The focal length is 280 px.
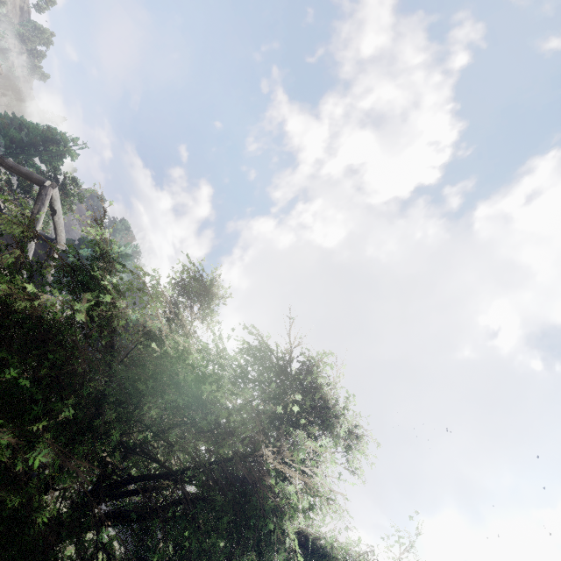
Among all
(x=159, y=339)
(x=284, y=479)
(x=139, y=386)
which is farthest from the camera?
(x=159, y=339)

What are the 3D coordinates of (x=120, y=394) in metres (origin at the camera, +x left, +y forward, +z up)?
(2.05, 3.60, -1.46)

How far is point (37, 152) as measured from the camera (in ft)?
84.1

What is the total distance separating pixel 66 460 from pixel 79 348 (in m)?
0.87

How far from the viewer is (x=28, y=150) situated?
25469mm

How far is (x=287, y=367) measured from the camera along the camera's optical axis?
12.0 feet

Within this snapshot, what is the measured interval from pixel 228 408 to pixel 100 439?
169 centimetres

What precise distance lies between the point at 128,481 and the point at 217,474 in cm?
136

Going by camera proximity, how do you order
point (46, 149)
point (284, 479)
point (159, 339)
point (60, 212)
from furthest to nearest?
point (46, 149)
point (60, 212)
point (159, 339)
point (284, 479)

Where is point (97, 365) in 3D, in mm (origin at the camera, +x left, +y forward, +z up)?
(1721, 2641, -805)

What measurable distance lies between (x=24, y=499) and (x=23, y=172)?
15.3 meters

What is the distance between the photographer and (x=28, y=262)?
11.9ft

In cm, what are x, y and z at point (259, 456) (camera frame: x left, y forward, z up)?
(20, 258, -161)

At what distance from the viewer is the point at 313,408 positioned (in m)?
3.62

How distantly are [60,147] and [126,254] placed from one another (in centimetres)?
1164

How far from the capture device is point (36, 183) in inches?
483

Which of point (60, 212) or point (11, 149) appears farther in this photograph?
point (11, 149)

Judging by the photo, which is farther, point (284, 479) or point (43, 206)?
point (43, 206)

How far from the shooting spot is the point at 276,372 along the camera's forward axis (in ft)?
13.0

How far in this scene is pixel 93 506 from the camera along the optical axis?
82.4 inches

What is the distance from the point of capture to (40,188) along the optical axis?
12.2 meters

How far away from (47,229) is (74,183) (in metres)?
4.23
